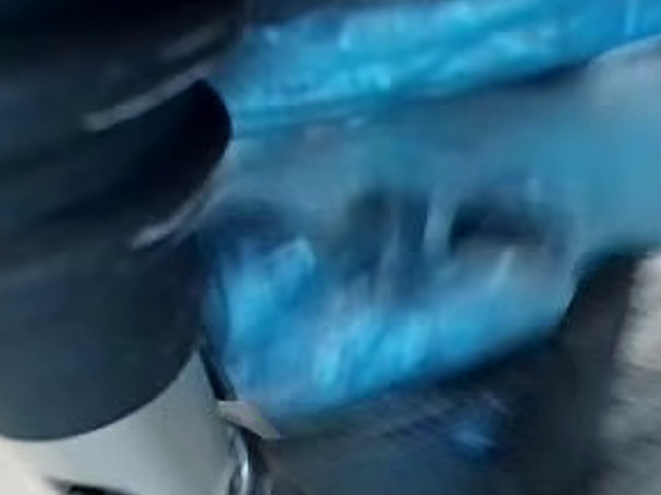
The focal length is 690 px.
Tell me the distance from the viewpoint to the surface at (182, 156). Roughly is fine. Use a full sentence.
The image puts the surface at (182, 156) at a depth of 107mm.
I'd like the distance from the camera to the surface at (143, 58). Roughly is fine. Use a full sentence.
From the viewpoint of this photo, the surface at (143, 58) is 92mm away.
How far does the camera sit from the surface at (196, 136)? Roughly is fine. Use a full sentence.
Seen from the camera, the surface at (196, 136) lies at a depth of 108mm.
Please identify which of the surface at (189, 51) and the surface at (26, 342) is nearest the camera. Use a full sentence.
Of the surface at (26, 342) and the surface at (189, 51), the one nearer the lens is the surface at (189, 51).
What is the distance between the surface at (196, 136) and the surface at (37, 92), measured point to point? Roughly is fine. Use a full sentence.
The surface at (196, 136) and the surface at (37, 92) are 25mm apart.
